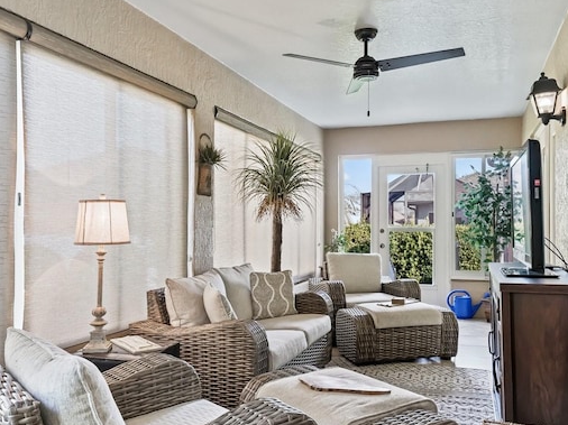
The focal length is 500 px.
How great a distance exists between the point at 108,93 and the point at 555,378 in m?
2.80

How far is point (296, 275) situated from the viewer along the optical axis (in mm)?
6150

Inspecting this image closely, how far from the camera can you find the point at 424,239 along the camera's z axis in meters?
6.72

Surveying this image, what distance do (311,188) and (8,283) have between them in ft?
15.4

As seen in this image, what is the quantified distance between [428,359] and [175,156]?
278cm

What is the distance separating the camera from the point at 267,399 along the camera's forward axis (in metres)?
1.58

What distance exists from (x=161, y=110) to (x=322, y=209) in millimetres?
3911

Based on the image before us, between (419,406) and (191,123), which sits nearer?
(419,406)

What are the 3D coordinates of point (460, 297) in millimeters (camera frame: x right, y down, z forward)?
(2243, 1082, 6245)

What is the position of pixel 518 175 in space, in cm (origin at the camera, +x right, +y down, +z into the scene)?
(145, -23, 305)

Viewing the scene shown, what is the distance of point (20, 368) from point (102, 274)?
4.23 ft

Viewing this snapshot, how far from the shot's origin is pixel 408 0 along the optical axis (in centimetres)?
299

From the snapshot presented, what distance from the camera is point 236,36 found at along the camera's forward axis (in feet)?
11.9

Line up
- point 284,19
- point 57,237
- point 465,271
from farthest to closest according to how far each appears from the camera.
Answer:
point 465,271 > point 284,19 > point 57,237

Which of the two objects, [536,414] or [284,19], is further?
[284,19]

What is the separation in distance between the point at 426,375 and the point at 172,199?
2389mm

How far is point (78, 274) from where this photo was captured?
2.75 meters

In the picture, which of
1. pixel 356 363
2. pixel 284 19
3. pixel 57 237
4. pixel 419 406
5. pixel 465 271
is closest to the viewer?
pixel 419 406

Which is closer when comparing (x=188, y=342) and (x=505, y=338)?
(x=505, y=338)

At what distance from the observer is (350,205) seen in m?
7.12

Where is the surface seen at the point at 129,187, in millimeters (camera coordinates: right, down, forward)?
(-968, -155, 3187)

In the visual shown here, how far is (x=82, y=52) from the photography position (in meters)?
2.72

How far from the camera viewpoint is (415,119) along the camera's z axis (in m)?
6.49
